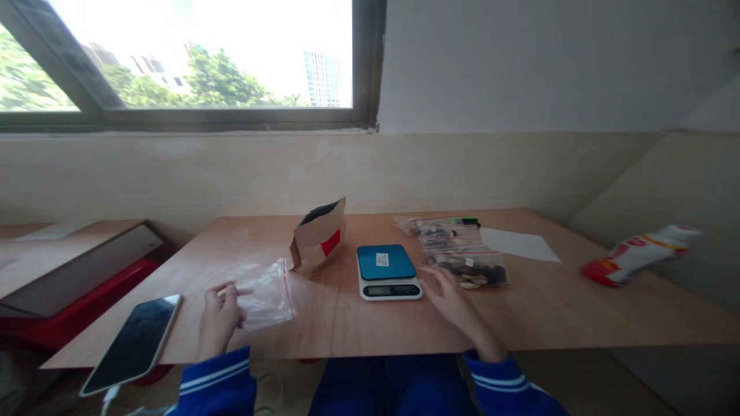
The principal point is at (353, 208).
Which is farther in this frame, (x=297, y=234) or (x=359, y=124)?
(x=359, y=124)

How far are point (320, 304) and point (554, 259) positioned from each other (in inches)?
24.19

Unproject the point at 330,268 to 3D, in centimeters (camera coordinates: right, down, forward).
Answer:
(-5.9, 20.4, 47.6)

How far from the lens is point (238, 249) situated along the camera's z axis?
1.796 feet

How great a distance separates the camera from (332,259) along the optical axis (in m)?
0.508

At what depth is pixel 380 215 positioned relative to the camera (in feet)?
2.148

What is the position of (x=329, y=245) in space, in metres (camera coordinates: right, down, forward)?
(-0.054, 0.110, 0.421)

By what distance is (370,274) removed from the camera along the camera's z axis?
422mm

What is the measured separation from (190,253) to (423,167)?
0.774m

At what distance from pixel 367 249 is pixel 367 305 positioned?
0.562ft

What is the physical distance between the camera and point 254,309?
0.328m

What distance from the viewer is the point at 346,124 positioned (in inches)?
20.62

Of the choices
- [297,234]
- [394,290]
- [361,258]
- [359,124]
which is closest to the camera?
[297,234]

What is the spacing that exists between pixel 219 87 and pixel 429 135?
16.690 ft

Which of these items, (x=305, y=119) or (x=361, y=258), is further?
(x=305, y=119)

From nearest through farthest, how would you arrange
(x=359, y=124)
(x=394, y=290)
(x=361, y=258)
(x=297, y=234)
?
(x=297, y=234)
(x=394, y=290)
(x=361, y=258)
(x=359, y=124)

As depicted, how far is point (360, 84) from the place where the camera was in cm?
45.9

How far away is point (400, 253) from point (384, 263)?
2.51 inches

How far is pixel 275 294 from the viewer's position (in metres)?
0.351

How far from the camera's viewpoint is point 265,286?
361 millimetres

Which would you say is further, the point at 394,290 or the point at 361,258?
the point at 361,258

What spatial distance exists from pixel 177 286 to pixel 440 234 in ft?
2.245

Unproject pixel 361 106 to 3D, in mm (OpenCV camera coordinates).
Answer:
(23, -366, 492)
